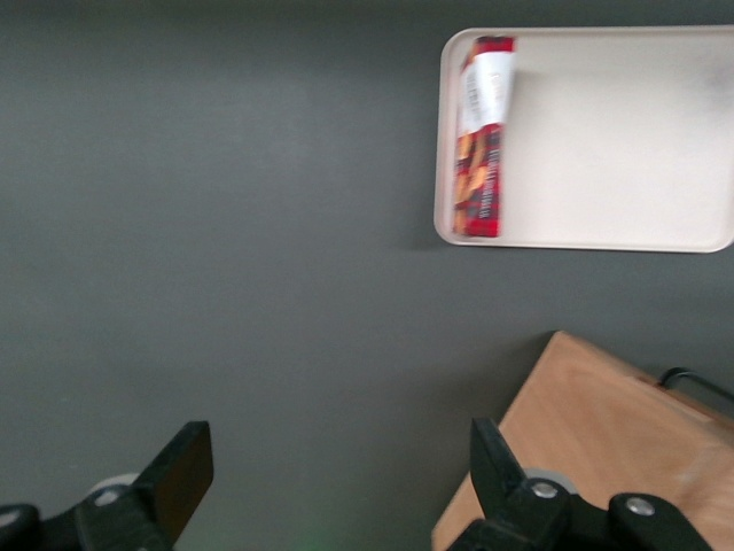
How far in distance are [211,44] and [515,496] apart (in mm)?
642

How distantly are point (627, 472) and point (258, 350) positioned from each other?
0.467 metres

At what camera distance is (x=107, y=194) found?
0.623 m

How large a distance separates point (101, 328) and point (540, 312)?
0.631 meters

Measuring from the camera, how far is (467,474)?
640mm

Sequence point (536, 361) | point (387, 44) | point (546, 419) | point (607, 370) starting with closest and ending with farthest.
point (607, 370) → point (546, 419) → point (387, 44) → point (536, 361)

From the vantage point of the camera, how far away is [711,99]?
0.532 m

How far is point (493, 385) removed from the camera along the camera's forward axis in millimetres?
616

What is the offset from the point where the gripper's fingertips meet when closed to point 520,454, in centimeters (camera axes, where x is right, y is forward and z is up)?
(19.1, 36.5, -15.3)

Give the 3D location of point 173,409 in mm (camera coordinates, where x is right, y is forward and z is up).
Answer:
(-296, 668, -192)

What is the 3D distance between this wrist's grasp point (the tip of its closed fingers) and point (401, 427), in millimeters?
504

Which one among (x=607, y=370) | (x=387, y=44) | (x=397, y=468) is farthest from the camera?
(x=397, y=468)

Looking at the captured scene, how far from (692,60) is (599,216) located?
0.205 meters

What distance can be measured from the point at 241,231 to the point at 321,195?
123 millimetres

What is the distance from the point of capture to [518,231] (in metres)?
0.577

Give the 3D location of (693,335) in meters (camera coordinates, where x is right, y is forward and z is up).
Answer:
(0.424, 0.580, -0.071)

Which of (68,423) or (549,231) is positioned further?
(68,423)

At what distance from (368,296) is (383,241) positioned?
3.08 inches

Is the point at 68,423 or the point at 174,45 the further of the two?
the point at 68,423

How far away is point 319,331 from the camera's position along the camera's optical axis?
2.055ft

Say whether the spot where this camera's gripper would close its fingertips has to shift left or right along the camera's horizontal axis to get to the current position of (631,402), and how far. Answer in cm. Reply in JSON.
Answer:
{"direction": "right", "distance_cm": 24.7}

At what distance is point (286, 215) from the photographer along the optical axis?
0.604m

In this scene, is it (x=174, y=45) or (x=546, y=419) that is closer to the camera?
(x=546, y=419)

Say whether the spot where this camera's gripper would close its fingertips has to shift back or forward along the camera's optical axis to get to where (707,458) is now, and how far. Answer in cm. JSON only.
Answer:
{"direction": "forward", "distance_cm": 15.0}

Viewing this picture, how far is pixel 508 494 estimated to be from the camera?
0.109 metres

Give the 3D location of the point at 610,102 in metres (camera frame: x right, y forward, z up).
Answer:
(0.295, 0.542, 0.219)

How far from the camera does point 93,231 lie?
2.078ft
